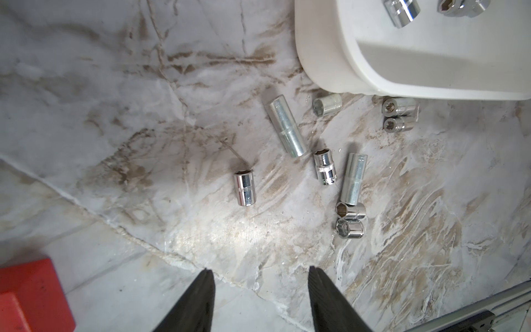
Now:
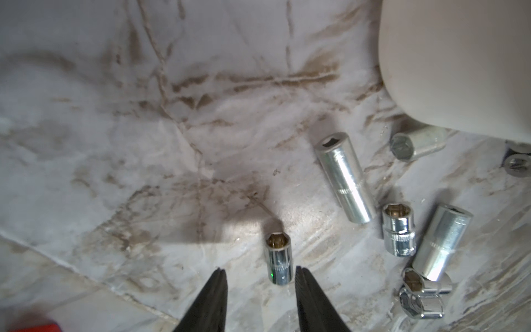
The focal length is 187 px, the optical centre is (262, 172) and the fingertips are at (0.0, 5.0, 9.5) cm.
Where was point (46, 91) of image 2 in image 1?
[74, 52]
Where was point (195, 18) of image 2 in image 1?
[184, 16]
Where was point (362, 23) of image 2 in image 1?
[286, 31]
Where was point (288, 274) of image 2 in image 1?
[252, 197]
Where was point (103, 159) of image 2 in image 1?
[112, 105]
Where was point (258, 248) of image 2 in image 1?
[230, 183]
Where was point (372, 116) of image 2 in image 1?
[299, 88]
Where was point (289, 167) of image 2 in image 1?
[248, 120]
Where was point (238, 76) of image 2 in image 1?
[212, 55]
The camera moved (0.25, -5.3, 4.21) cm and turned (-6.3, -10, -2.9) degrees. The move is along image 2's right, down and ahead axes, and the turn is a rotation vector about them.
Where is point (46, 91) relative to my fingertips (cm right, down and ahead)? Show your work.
In image 1: (74, 52)
Lens distortion: small
Without the rotation = (74, 52) rotated by (6.3, 10, 2.9) degrees = (125, 33)
Parallax in x = 125 - 46 = 79 px
Pixels from centre = 125 - 262 = -137 px
Depth = (focal length * move right - pixels from centre * move ahead) / parallax = (187 * 0.25 - (-137) * 4.21) / 79 = (46.75 - (-576.77)) / 79 = 623.52 / 79 = 7.9 cm
Right of the camera ≈ -9.2 cm
Down from the camera ≈ -3.2 cm
From the fingertips = (right, down, depth) - fingertips = (-9.2, -3.2, 7.9) - (0.0, 5.0, 9.5) = (-9.2, -8.2, -1.6) cm
Between the fingers? no
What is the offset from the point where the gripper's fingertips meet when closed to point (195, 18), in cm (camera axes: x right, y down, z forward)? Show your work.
In image 1: (184, 16)
Lens distortion: small, but non-square pixels can throw off triangulation
Depth ≈ 7.7 cm
Right of the camera ≈ -2.8 cm
Down from the camera ≈ -6.0 cm
From the fingertips = (right, down, depth) - fingertips = (-2.8, -6.0, 7.7) - (0.0, 5.0, 9.5) = (-2.8, -11.0, -1.8) cm
Between the fingers? no
